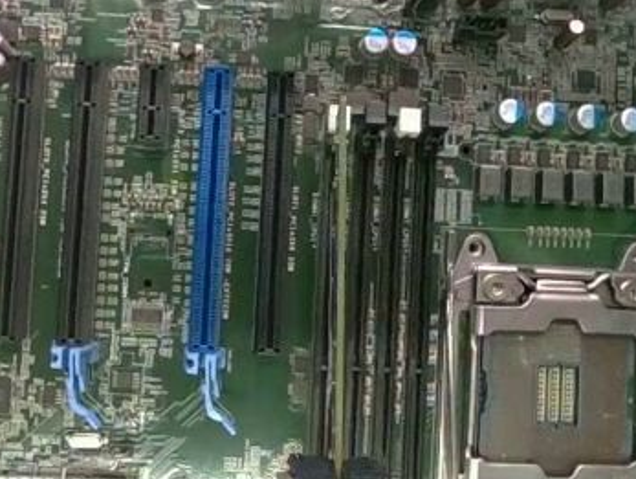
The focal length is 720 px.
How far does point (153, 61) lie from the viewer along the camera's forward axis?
0.23 metres

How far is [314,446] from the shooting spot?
235mm

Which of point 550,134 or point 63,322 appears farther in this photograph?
point 550,134

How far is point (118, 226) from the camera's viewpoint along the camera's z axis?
233 millimetres

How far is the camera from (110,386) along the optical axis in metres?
0.23

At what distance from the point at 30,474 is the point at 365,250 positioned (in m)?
0.13

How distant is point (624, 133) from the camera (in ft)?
0.79

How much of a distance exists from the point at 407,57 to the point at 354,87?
20 mm

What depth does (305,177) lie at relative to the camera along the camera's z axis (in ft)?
0.78

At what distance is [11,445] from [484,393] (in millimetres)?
153

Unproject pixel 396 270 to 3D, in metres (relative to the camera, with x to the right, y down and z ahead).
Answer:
(0.026, 0.010, 0.237)

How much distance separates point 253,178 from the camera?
0.24 metres

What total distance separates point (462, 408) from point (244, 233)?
0.299 feet

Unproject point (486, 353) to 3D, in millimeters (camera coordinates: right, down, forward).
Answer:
(55, 37, 238)

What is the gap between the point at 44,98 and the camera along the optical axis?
231 mm

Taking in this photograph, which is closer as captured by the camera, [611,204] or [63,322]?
[63,322]

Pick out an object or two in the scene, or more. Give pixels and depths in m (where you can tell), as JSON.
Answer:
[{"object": "ram", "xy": [341, 278]}, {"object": "empty processor socket", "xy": [559, 386], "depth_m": 0.240}]
